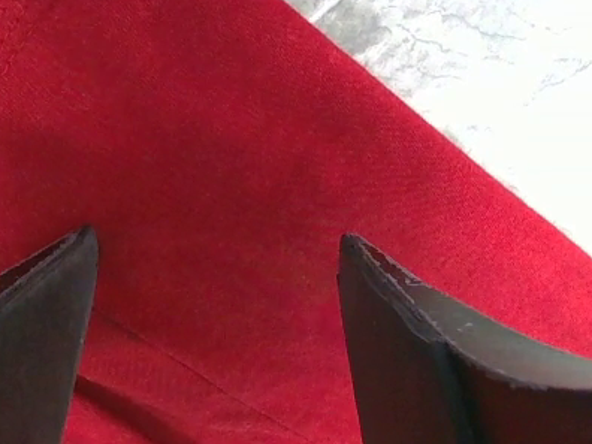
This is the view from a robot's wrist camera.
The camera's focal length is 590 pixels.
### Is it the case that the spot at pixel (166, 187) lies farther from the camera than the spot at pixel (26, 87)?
Yes

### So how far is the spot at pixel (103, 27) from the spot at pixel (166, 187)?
Approx. 4.2 cm

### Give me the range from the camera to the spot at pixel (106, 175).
Approx. 14.1 cm

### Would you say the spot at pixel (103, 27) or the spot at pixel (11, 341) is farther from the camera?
The spot at pixel (103, 27)

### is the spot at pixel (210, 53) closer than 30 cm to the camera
Yes

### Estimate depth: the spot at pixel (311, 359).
Approx. 18.5 cm

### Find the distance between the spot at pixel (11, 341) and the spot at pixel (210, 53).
Approx. 7.7 cm

